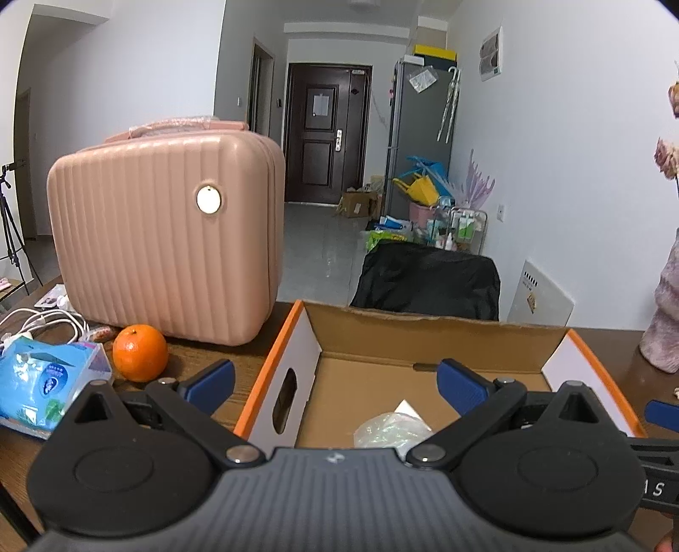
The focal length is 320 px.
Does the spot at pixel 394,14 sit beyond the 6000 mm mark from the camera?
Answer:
no
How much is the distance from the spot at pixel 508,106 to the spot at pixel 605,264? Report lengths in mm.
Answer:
1166 mm
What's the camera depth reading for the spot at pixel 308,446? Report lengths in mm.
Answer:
245 mm
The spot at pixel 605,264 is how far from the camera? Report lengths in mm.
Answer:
746 mm
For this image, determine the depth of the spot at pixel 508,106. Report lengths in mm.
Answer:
1411 mm
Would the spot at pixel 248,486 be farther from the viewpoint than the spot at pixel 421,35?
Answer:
no
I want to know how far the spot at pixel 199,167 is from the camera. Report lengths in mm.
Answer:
255 mm
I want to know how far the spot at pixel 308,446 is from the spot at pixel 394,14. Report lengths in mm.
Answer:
4223 mm
